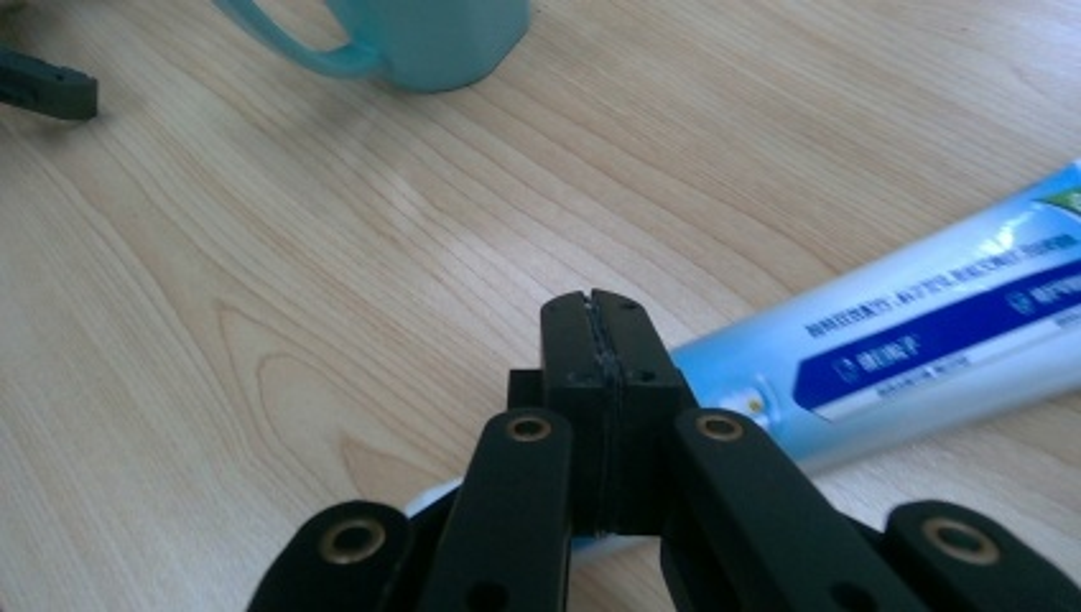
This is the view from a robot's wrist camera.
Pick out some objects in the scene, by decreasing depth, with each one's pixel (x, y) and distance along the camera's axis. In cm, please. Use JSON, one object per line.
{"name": "teal mug", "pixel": [409, 44], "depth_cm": 19.4}
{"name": "blue toothpaste tube", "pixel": [980, 317], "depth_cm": 12.8}
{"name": "black plastic part", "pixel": [348, 557], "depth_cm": 6.5}
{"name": "black plastic part", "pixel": [954, 557], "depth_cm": 6.4}
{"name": "black plastic part", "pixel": [503, 546], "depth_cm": 6.4}
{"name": "black plastic part", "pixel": [781, 546], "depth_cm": 6.3}

